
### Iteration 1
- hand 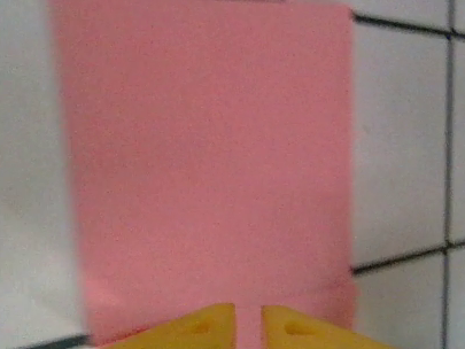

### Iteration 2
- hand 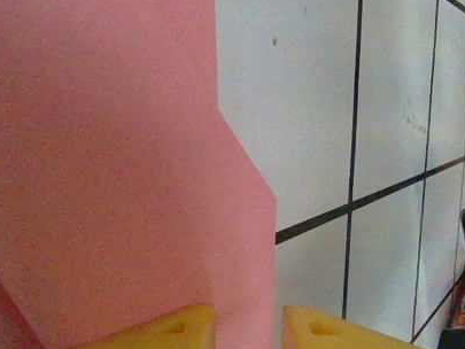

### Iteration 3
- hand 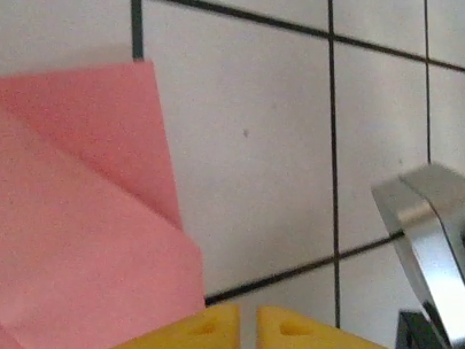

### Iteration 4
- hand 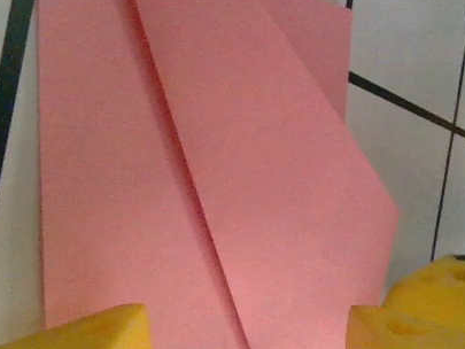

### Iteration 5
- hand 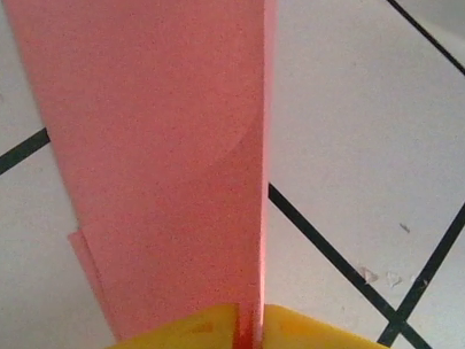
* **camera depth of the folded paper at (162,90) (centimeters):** 12.7
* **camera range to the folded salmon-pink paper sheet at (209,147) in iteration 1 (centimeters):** 14.4
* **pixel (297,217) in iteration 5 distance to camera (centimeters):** 12.8
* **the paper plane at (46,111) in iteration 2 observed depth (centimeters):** 7.4
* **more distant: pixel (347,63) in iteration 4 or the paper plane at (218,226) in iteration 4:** pixel (347,63) in iteration 4
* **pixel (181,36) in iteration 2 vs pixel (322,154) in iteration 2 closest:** pixel (181,36) in iteration 2
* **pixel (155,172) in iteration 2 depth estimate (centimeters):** 9.1
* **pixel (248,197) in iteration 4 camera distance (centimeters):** 12.5
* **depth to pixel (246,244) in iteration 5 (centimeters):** 11.9
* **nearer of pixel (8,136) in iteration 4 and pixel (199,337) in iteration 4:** pixel (8,136) in iteration 4
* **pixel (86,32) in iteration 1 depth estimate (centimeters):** 12.1
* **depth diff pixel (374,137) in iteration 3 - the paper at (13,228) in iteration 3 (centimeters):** 11.6
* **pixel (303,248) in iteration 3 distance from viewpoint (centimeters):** 19.1
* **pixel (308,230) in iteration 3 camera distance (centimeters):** 19.3
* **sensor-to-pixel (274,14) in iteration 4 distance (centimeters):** 12.8
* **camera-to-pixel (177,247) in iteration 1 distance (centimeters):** 14.1
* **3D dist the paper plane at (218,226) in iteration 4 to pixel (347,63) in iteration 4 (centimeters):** 7.4
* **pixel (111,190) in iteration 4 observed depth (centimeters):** 10.2
